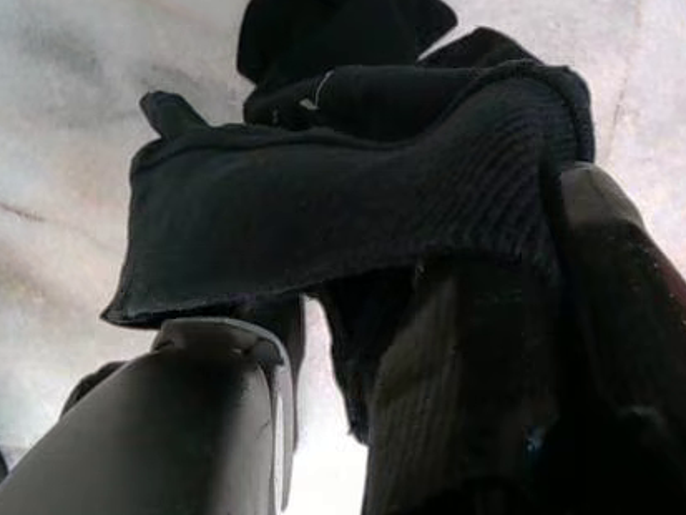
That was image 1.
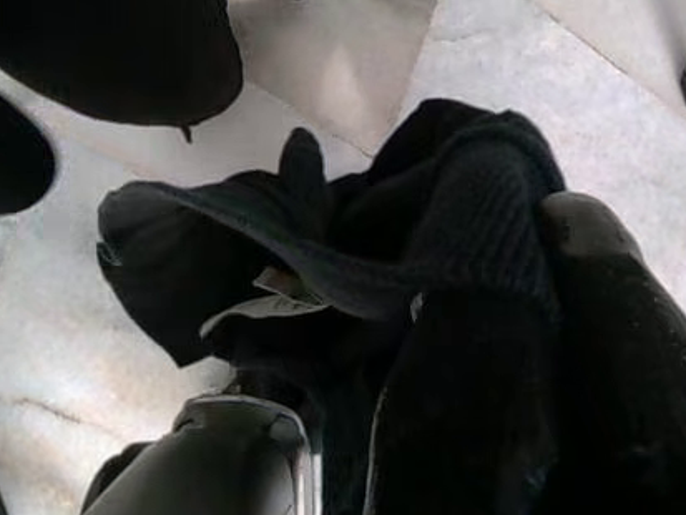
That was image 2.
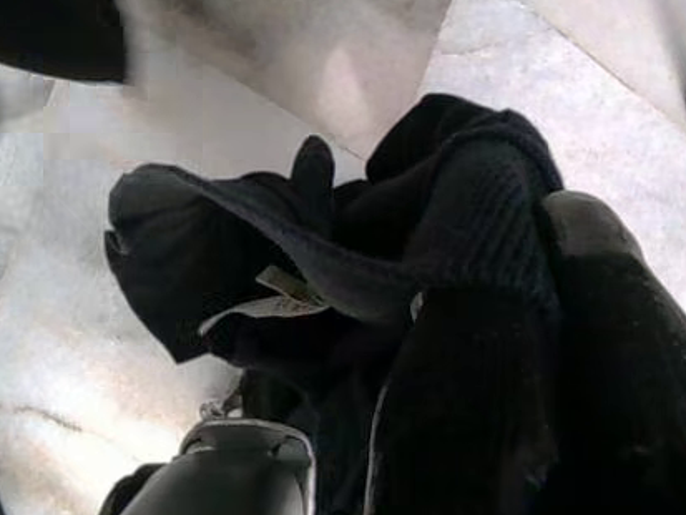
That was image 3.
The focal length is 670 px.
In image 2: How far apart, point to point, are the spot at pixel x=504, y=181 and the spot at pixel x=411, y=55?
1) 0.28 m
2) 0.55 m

2

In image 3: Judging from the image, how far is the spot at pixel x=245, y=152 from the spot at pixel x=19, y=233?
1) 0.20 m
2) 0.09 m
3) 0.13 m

1

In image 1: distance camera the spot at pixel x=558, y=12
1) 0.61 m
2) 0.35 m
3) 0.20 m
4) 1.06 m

1

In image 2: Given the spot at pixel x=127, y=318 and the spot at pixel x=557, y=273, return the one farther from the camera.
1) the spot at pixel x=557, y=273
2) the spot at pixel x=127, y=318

2

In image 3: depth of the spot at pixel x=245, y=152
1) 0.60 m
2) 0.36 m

1

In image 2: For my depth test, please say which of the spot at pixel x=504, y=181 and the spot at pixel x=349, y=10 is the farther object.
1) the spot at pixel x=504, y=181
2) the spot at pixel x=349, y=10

2

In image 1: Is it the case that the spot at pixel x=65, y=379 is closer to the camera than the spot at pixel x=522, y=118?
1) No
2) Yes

1

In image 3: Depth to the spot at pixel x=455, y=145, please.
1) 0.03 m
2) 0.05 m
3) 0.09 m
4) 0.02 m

3

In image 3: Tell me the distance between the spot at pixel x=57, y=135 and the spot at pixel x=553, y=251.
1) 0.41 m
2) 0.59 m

2

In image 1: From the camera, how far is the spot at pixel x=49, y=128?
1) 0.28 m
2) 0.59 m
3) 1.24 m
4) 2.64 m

2

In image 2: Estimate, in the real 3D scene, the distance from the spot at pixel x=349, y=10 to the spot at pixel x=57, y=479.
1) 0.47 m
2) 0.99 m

1

